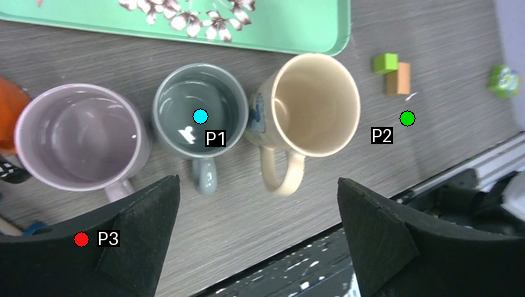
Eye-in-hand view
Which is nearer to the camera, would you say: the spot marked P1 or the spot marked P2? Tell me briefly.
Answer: The spot marked P1.
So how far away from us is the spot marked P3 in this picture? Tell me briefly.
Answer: The spot marked P3 sits about 6.8cm away.
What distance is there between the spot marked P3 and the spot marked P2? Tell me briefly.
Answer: approx 50.0cm
